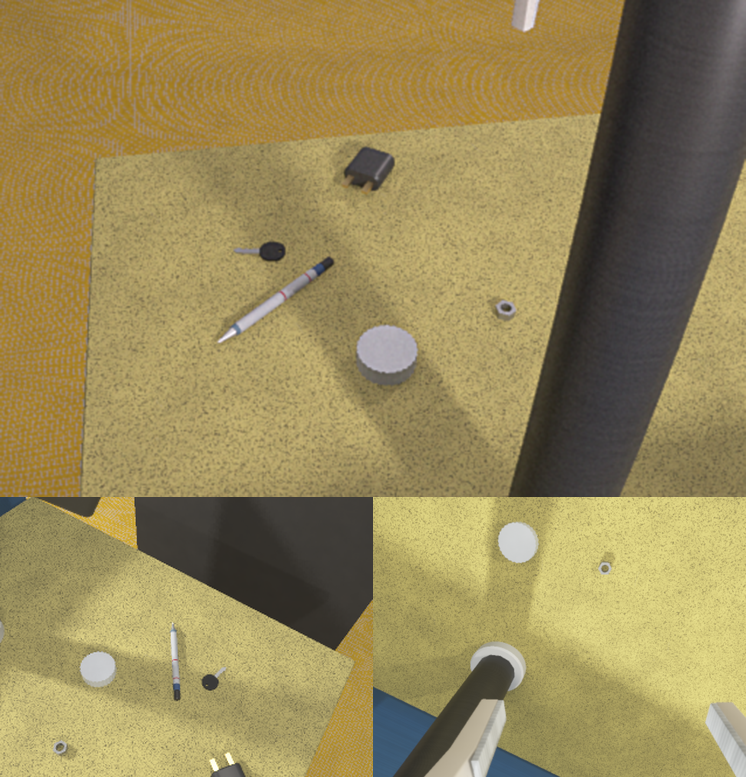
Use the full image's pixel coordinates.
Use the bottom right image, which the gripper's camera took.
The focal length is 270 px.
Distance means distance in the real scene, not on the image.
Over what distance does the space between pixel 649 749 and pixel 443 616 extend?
446mm

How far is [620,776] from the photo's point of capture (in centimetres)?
55.8

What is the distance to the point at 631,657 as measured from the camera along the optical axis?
1.414 ft

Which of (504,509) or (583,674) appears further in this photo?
(583,674)

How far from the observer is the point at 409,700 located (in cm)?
53.7

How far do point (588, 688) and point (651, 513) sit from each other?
28.8 cm

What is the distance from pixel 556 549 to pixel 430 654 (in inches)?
11.28

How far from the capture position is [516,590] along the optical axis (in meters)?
0.408

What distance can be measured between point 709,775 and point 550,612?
46.4 cm

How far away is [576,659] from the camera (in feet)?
1.465

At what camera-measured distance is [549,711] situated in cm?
50.4

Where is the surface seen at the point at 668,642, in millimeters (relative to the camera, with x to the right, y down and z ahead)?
(170, 8, 411)

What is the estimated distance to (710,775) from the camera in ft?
1.717

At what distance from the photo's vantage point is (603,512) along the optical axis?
1.133 ft

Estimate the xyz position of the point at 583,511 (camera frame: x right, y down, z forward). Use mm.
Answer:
(32, -162, 348)
